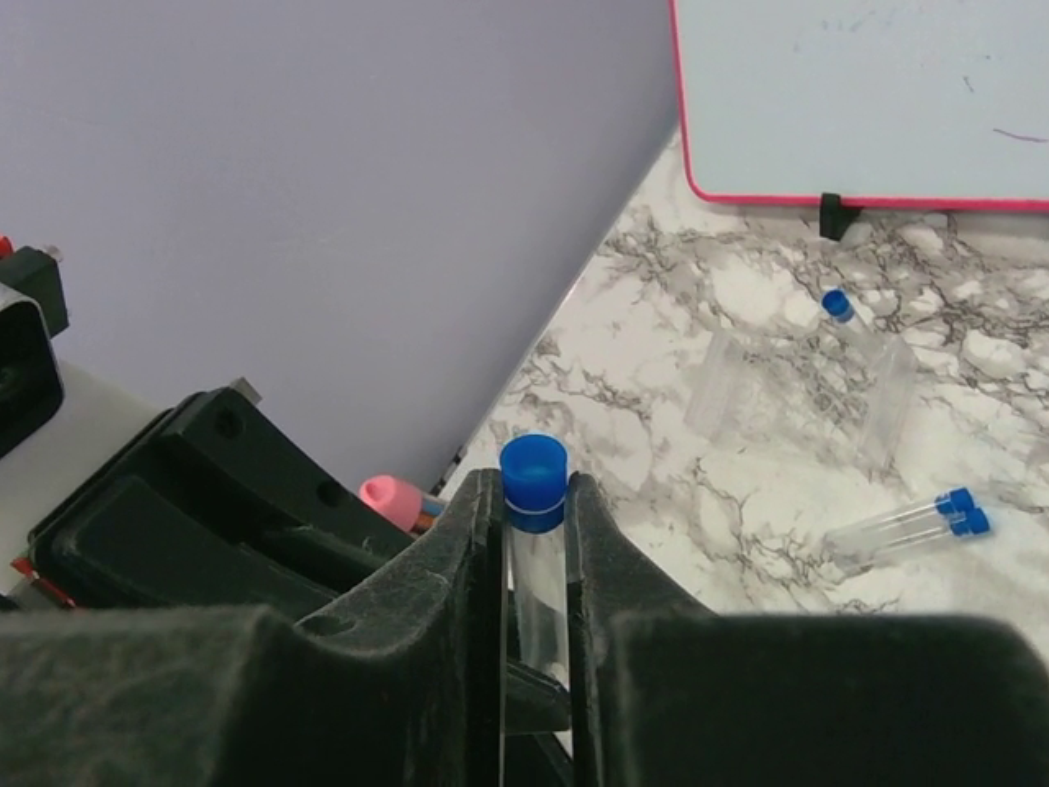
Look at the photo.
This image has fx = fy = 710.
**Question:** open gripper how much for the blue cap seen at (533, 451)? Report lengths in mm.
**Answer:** 12 mm

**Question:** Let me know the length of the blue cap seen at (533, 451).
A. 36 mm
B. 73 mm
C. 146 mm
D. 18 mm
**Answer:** D

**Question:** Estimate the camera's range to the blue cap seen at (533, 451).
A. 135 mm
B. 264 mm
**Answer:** A

